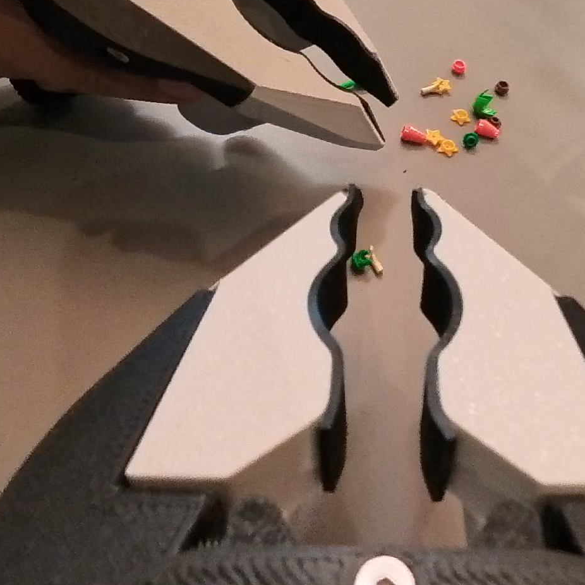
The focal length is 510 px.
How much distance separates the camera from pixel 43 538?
0.221 feet

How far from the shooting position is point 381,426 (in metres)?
0.179

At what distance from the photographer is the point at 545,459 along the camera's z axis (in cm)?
6.4

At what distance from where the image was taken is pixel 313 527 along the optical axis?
166 millimetres

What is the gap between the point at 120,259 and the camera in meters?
0.206

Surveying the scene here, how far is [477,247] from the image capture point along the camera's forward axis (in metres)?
0.101

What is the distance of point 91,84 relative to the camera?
0.183 metres

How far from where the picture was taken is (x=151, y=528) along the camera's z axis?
0.066 meters
